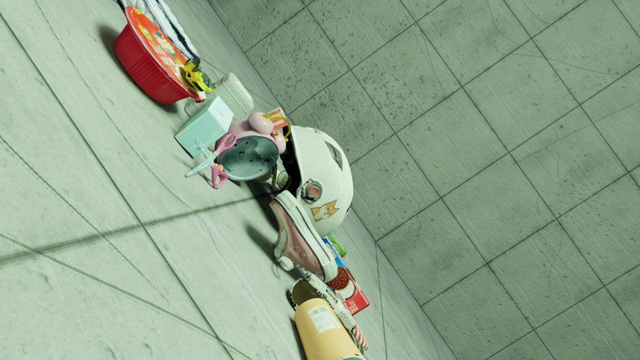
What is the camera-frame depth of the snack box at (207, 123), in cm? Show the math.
Edges: (183, 148), (229, 108)
Physical span across the line of sight ≈ 11.1 cm
Span in the image = √((229 − 183)² + (148 − 108)²) = 61 px
Focal length ≈ 460 px
Depth = focal length × physical span / span in the image = 460 × 11.1 / 61 = 83.7 cm
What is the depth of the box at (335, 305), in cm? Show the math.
Edges: (288, 290), (367, 342)
Physical span across the line of sight ≈ 15.8 cm
Span in the image = √((367 − 288)² + (342 − 290)²) = 95 px
Depth = focal length × physical span / span in the image = 460 × 15.8 / 95 = 76.5 cm
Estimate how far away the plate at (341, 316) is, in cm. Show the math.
Edges: (314, 275), (367, 348)
Physical span across the line of sight ≈ 17.5 cm
Span in the image = √((367 − 314)² + (348 − 275)²) = 90 px
Depth = focal length × physical span / span in the image = 460 × 17.5 / 90 = 89.4 cm
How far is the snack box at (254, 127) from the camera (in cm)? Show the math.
Edges: (230, 125), (287, 125)
Physical span across the line of sight ≈ 12.0 cm
Span in the image = 287 − 230 = 57 px
Depth = focal length × physical span / span in the image = 460 × 12.0 / 57 = 96.8 cm
